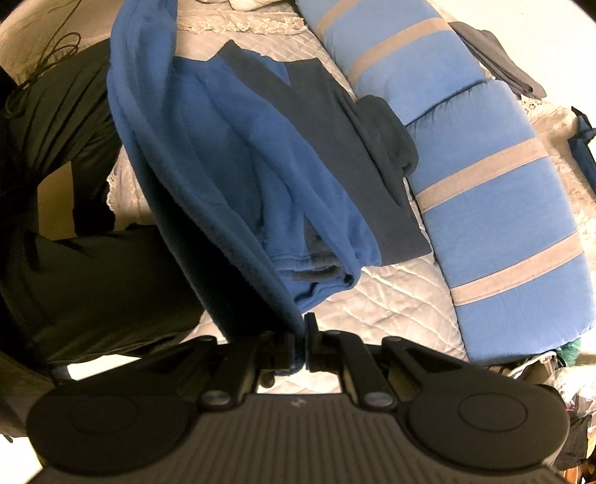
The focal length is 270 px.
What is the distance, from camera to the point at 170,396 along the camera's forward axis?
2.07 inches

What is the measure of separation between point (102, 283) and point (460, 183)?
1.995ft

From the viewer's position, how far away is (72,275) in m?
0.18

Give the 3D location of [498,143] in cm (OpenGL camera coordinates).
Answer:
(40.9, 21.3, -41.6)

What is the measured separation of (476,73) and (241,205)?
61.1 cm

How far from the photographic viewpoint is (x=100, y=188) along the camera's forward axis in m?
0.41

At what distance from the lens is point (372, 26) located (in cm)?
51.0

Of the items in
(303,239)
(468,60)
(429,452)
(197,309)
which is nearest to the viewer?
(429,452)

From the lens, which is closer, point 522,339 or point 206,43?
point 522,339

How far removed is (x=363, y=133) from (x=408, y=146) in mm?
103

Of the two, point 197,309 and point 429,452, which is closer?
point 429,452

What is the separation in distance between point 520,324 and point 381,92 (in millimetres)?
607

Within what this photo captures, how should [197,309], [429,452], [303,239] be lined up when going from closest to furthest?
[429,452] → [197,309] → [303,239]

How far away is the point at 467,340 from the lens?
20.05 inches

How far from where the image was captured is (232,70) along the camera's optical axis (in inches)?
15.92

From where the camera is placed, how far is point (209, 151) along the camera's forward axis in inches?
14.73

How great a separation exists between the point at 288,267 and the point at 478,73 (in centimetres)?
61.9

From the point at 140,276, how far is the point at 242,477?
227 millimetres

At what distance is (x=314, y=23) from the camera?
61.5cm

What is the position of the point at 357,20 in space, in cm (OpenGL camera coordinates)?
(16.1, 59.9, -52.4)

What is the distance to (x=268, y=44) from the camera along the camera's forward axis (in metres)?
0.56

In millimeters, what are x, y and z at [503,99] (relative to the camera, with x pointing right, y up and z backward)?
(438, 316, -395)

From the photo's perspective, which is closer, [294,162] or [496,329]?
[294,162]
